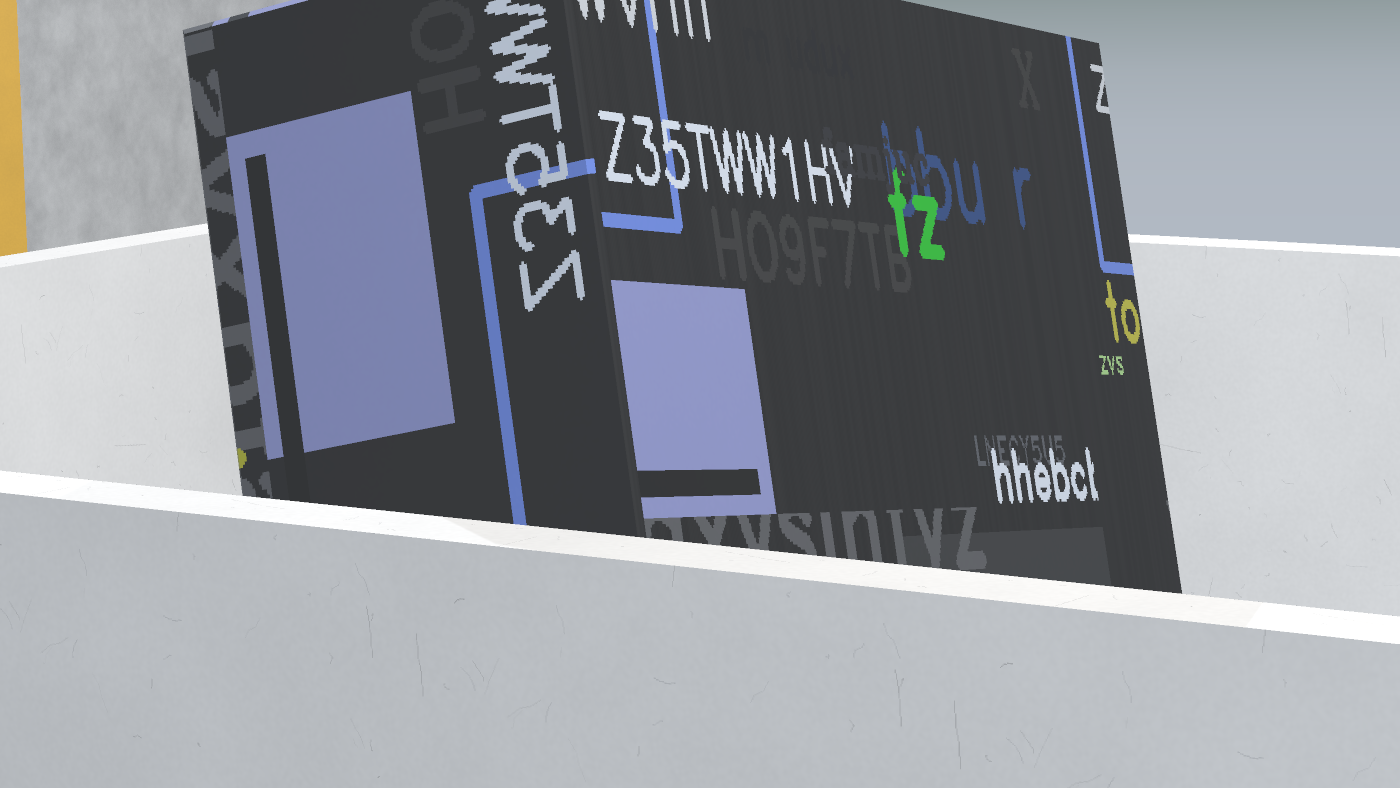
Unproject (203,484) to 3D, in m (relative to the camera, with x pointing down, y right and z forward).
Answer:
(0.017, -0.095, 0.727)

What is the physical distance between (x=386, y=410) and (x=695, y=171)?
0.05m

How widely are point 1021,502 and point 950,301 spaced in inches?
1.32

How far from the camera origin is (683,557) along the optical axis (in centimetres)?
40.6

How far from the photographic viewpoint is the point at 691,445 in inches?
19.26

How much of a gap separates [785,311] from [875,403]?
26 millimetres

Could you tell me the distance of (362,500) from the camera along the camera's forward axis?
497 millimetres

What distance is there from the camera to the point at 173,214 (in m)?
4.95

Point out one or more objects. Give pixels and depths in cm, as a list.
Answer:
- box [686,276]: 49.5 cm

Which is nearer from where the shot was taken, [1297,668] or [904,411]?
[1297,668]

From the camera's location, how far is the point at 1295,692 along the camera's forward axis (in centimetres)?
36.6

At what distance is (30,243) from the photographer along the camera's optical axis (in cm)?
466.4

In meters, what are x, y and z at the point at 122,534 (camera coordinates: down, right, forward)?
(0.016, -0.067, 0.441)

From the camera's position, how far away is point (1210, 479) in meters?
0.69

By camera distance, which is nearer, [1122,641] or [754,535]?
[1122,641]

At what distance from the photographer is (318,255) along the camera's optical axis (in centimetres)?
50.1

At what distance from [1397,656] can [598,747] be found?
93 millimetres

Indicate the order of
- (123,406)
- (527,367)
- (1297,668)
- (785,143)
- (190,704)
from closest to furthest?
1. (1297,668)
2. (190,704)
3. (527,367)
4. (785,143)
5. (123,406)
